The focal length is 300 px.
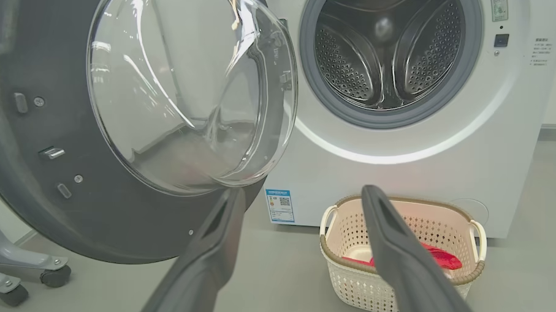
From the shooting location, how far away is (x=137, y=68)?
30.1cm

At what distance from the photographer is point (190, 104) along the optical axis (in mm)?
348

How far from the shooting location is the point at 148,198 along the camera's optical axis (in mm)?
366

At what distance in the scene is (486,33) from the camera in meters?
0.505

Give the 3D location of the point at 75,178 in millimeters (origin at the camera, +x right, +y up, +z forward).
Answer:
(-196, -23, 297)

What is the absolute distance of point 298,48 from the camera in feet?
2.015

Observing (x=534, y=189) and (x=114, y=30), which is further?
(x=534, y=189)

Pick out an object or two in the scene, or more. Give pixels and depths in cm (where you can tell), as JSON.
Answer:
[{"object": "red clothes", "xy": [444, 258]}, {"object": "basket", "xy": [359, 289], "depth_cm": 54.8}, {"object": "washing machine door", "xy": [10, 111], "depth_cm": 23.9}]

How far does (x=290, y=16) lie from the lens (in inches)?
23.35

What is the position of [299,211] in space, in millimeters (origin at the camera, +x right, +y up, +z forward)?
(58, -148, 776)

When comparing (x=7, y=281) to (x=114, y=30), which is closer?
(x=114, y=30)

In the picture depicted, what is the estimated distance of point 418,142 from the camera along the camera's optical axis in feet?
2.052

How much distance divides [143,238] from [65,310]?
0.366 meters

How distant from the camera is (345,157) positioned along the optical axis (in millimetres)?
690

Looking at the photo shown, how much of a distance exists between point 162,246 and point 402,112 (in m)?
0.520

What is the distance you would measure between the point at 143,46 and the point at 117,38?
0.024 meters

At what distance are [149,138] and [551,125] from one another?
1437 millimetres
